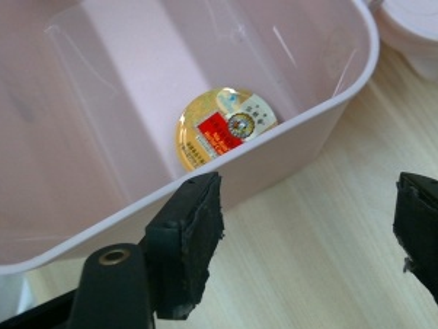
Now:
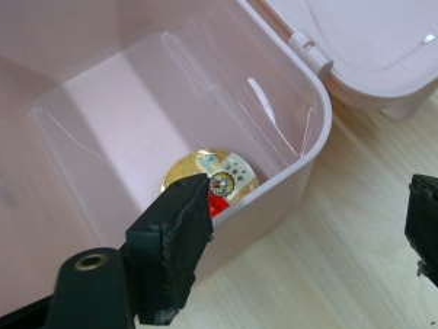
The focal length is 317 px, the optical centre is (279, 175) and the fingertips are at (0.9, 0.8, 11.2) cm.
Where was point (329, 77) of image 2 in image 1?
[378, 13]
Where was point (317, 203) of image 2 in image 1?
[335, 157]
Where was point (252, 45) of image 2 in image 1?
out of view
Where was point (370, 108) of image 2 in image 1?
[413, 54]
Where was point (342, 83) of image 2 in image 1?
[392, 21]
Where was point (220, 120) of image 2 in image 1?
[244, 60]
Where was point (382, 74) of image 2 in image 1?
[434, 18]
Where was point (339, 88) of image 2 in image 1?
[387, 26]
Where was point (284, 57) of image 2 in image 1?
out of view
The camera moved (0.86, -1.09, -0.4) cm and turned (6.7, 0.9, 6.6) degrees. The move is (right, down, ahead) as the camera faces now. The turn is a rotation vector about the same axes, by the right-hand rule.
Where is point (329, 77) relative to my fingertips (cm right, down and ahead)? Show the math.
Same point in image 1: (378, 13)
Lens distortion: small
With the camera's turn undone = (378, 13) rotated by (-6.7, -0.9, -6.6) degrees = (351, 49)
Parallax in y = 49 − 77 = -28 px
Pixels from centre = 49 − 175 = -126 px
Depth = (focal length × move down − pixels from centre × move ahead) ÷ parallax = (317 × (-1.09) − (-126) × (-0.4)) ÷ (-28) = (-345.53 − 50.4) ÷ (-28) = -395.93 ÷ (-28) = 14.1 cm
Right of the camera = (x − centre x) × depth ÷ focal length = (329 − 279) × 14.1 ÷ 317 = 2.2 cm
Down from the camera = (y − centre y) × depth ÷ focal length = (77 − 175) × 14.1 ÷ 317 = -4.4 cm
Offset = (right, down, depth) − fingertips = (2.2, -4.4, 14.1) − (0.9, 0.8, 11.2) = (1.3, -5.2, 2.9) cm
Between the fingers? no
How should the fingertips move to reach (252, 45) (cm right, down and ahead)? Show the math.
Same point in image 1: out of view, so can't triangulate
Depth by eye ≈ 15.9 cm
Right of the camera = (x − centre x) × depth ÷ focal length = (252 − 279) × 15.9 ÷ 317 = -1.4 cm
Down from the camera = (y − centre y) × depth ÷ focal length = (45 − 175) × 15.9 ÷ 317 = -6.5 cm
Offset = (right, down, depth) − fingertips = (-1.4, -6.5, 15.9) − (0.9, 0.8, 11.2) = (-2.3, -7.3, 4.7) cm
Between the fingers? no
